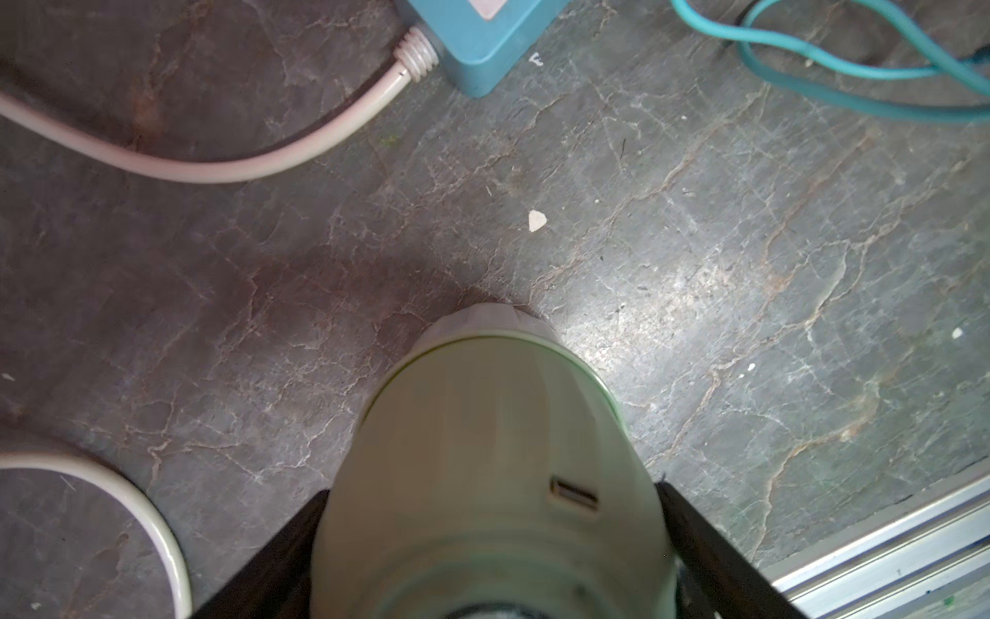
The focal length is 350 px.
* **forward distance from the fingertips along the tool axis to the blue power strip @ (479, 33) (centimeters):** 7.6
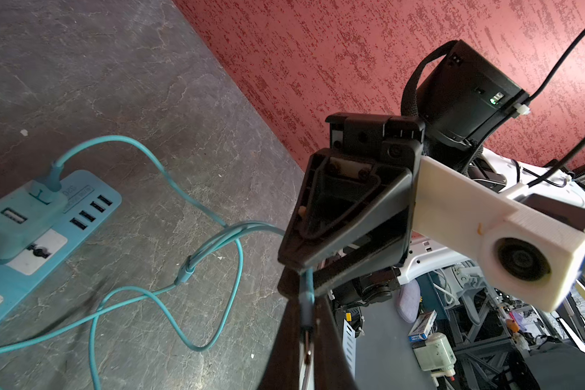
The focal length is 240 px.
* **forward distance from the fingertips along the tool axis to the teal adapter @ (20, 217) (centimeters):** 6.9
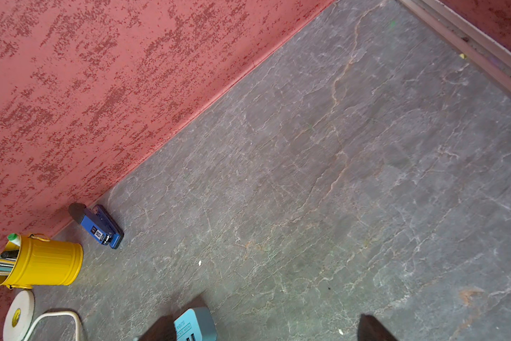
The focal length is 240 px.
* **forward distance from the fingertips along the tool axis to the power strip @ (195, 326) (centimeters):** 15.7
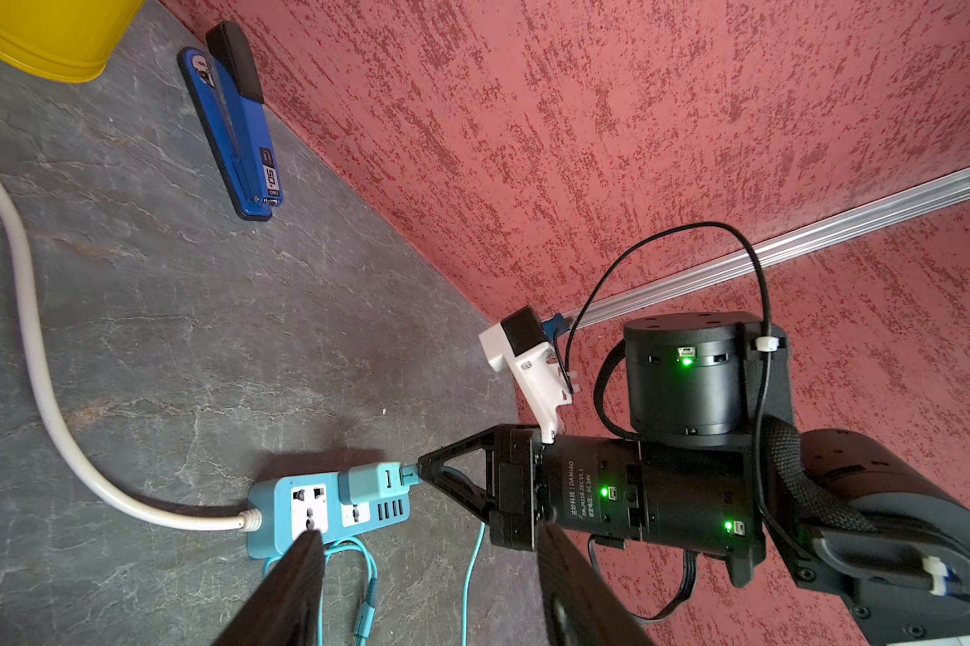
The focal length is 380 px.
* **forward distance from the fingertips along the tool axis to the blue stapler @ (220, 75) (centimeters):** 32.8
